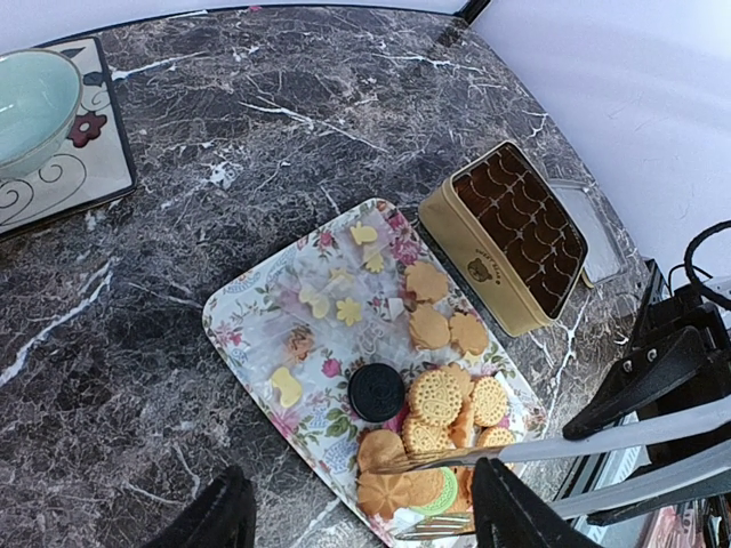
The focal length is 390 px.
Query: What about the flowered tray at (259, 328), within 0.097m of the jaw tips? (yes/no)
Result: No
Query: How far do I shift left or right to line up with the cookie at (488, 394) in m?
Result: right: 0.118
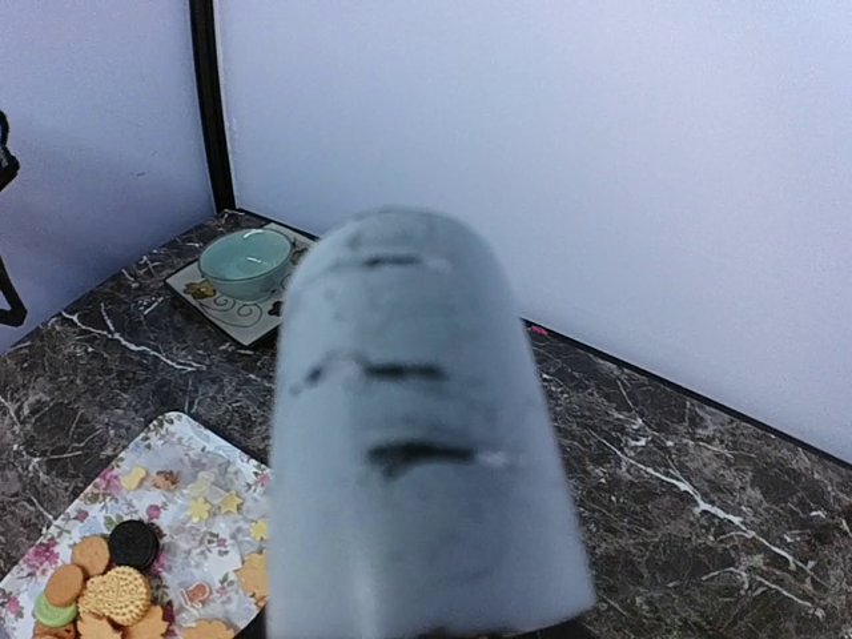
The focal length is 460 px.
Query: What about the cookie at (89, 553), within 0.2m of the jaw tips? (yes/no)
Result: No
Query: How far do I shift left or right to line up with the flowered tray at (203, 551) in m?
Result: left: 0.173
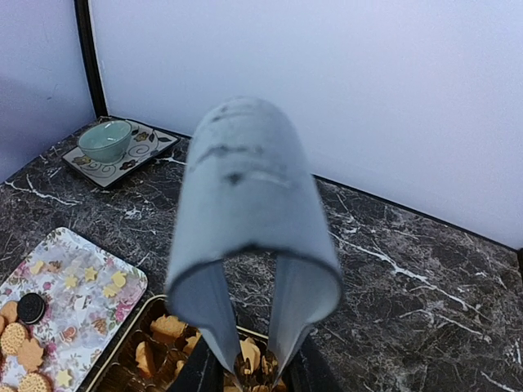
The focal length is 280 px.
Query: What about the cookie at (35, 359), within 0.1m of the jaw tips? (yes/no)
Result: No
Query: How far do I shift left or right to line up with the flowered tray at (80, 322) in m?
Result: left: 0.222
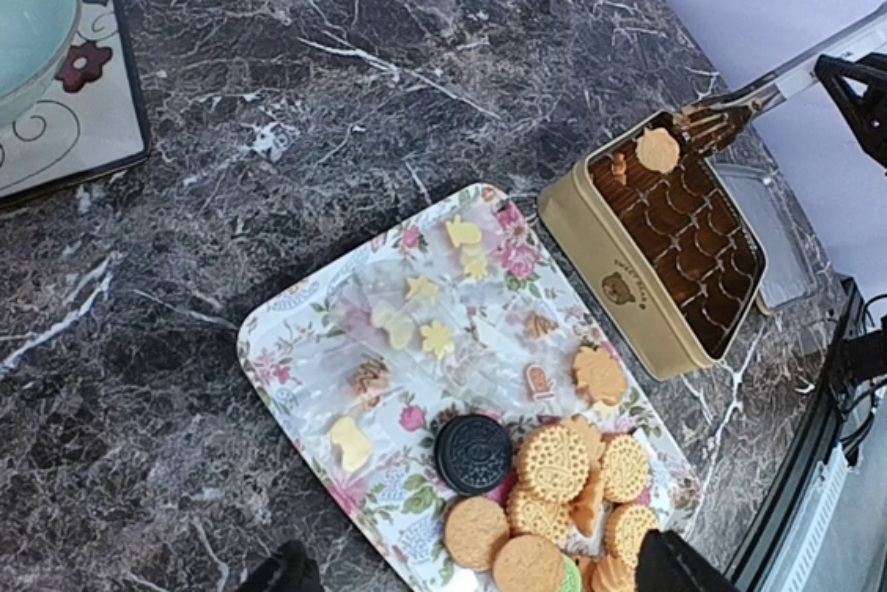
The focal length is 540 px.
Query: What about the flowered tray at (305, 340), within 0.1m of the jaw tips? (yes/no)
Result: No
Query: How far do I shift left or right to line up with the gold tin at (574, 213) in m?
Result: right: 0.071
